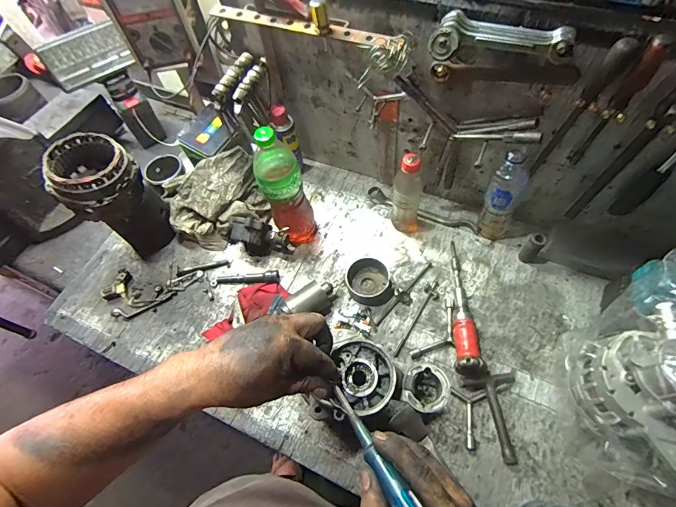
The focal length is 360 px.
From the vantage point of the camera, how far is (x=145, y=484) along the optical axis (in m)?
1.297

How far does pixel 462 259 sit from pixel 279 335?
19.51 inches

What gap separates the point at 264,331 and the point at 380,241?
1.507ft

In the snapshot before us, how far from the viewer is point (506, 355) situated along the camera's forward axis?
0.636m

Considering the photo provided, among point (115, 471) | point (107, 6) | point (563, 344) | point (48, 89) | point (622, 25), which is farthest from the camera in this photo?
point (48, 89)

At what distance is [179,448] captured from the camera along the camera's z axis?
4.440ft

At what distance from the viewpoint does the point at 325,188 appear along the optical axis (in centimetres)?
86.1

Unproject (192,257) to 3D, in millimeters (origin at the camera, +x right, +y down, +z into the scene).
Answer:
(-316, 9, 787)

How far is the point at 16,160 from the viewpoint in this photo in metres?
0.785

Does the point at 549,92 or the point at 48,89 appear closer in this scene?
the point at 549,92

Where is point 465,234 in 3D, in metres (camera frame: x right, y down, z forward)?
(0.268, -0.039, 0.764)

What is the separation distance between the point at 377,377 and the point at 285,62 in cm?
57.9

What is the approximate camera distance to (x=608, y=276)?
67.2cm

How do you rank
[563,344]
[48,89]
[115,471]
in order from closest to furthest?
[115,471], [563,344], [48,89]

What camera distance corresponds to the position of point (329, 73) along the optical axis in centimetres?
66.3

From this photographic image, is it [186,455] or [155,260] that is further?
[186,455]

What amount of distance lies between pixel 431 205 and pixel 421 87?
0.930 feet

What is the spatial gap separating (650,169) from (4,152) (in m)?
1.176

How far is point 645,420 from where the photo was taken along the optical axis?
0.444 m

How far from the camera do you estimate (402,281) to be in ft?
2.371

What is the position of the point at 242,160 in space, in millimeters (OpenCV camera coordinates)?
(-204, -198, 775)

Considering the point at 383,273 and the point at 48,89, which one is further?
the point at 48,89

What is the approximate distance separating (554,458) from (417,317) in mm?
296
